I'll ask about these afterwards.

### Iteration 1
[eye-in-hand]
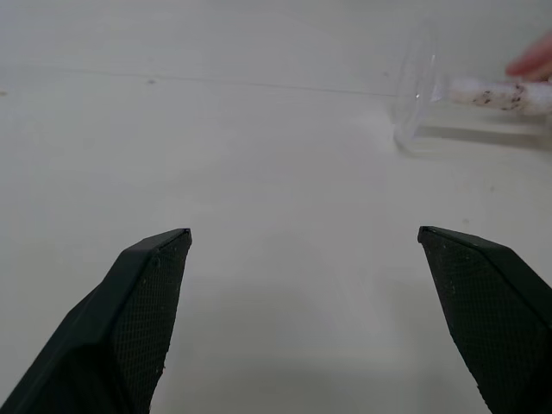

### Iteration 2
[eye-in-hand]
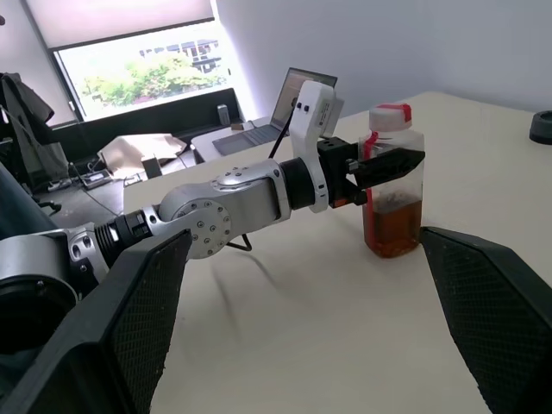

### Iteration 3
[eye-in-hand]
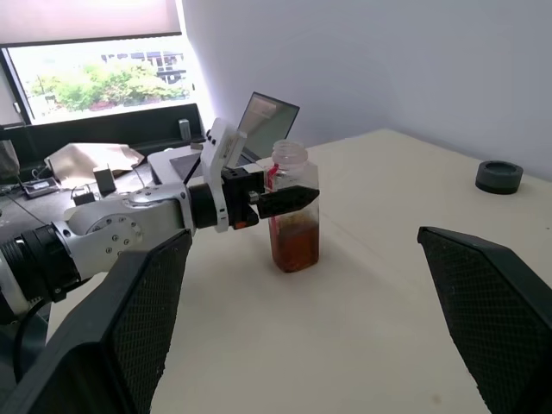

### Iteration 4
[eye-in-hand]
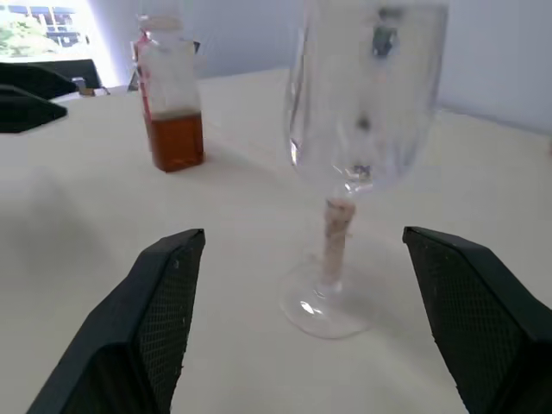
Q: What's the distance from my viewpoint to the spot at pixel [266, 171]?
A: 40.1 cm.
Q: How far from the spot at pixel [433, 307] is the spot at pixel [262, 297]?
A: 15.9 cm.
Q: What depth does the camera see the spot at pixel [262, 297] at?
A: 23.3 cm.
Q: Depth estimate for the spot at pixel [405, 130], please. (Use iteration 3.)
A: 83.2 cm.
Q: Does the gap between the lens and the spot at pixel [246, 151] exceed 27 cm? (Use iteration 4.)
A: Yes.
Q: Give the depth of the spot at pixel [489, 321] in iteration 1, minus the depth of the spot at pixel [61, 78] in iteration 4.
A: -25.2 cm.
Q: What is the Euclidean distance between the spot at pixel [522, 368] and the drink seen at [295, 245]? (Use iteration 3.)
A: 34.5 cm.
